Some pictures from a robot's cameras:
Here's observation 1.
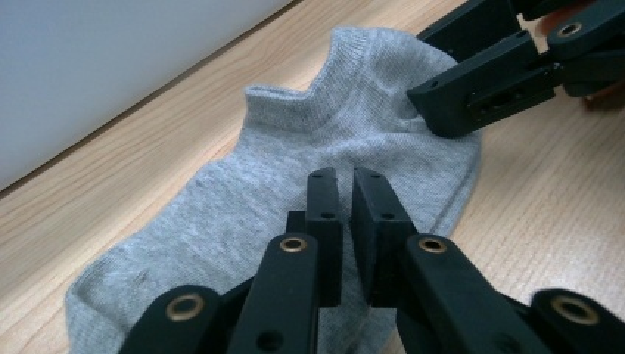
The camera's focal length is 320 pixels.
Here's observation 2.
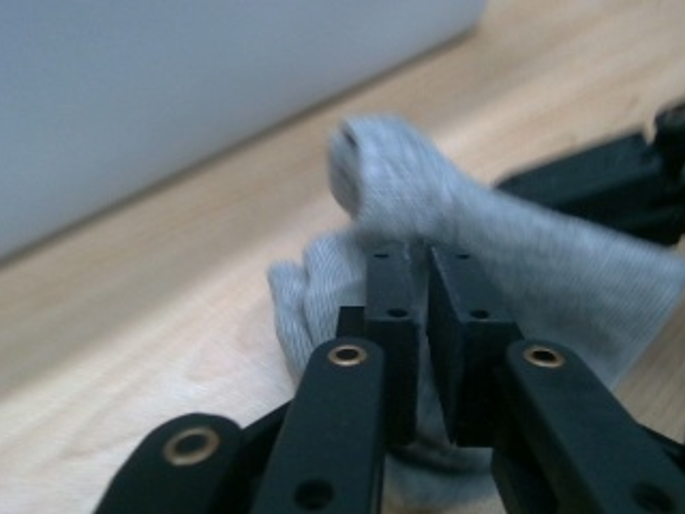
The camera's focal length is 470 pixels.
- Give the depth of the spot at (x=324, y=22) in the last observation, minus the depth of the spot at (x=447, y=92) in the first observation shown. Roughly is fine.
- 3 in
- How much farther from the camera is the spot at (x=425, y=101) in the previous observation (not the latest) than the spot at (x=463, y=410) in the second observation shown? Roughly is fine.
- 1 in
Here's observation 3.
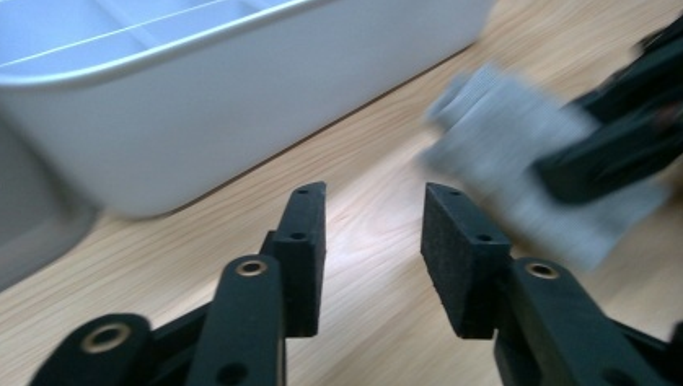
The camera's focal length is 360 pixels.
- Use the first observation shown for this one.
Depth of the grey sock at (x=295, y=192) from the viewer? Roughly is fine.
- ~4 in
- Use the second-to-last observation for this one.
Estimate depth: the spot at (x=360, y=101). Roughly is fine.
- ~8 in
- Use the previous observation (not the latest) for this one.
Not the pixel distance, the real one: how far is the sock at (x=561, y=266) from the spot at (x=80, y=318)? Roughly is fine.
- ~5 in
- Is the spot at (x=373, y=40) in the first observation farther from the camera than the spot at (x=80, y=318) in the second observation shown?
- No
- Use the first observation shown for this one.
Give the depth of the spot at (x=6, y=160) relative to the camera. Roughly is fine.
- ~5 in
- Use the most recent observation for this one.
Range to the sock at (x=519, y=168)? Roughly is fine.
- ~5 in
